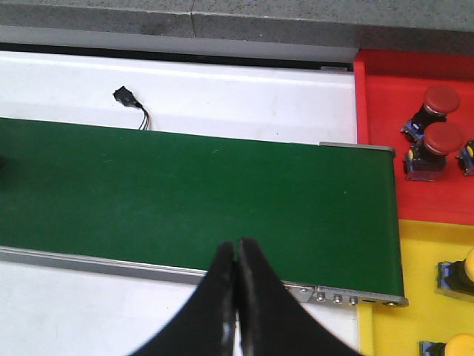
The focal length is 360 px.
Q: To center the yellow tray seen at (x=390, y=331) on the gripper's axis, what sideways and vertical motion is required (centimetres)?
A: 14.9 right, 20.2 down
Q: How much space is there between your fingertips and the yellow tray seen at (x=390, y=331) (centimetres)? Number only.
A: 30.8
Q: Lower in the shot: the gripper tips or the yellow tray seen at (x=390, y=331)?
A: the yellow tray seen at (x=390, y=331)
